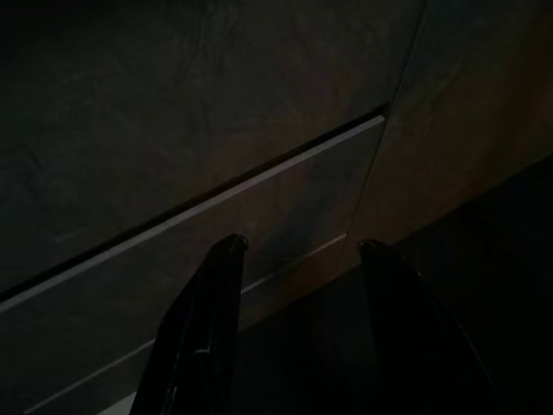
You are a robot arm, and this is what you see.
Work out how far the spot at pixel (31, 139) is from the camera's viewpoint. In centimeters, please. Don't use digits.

Sixteen centimetres.

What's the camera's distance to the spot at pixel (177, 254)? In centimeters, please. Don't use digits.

Thirty centimetres.

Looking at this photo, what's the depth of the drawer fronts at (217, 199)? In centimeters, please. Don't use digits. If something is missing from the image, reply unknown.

Twenty-seven centimetres.

